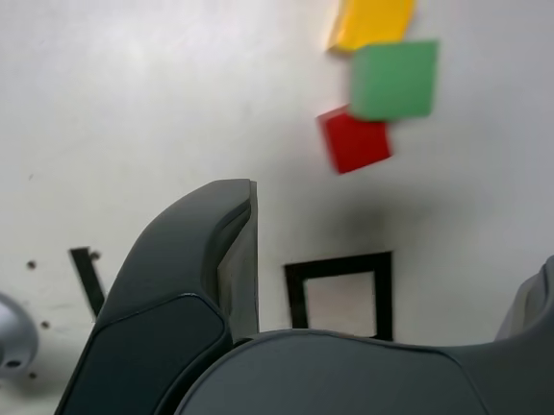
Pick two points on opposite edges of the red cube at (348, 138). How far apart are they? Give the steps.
Real size ≈ 4.4 cm
Endpoints: (326, 146), (387, 125)
Size in the image = √((387 − 326)² + (146 − 125)²) = 65 px
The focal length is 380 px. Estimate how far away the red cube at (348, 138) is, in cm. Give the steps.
Depth = focal length × real size / size in the image = 380 × 4.4 / 65 = 25.7 cm
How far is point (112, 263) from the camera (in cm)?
34.7
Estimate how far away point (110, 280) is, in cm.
35.4
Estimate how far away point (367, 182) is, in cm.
30.3
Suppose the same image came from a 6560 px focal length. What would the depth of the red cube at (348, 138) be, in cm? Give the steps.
Depth = focal length × real size / size in the image = 6560 × 4.4 / 65 = 444.1 cm
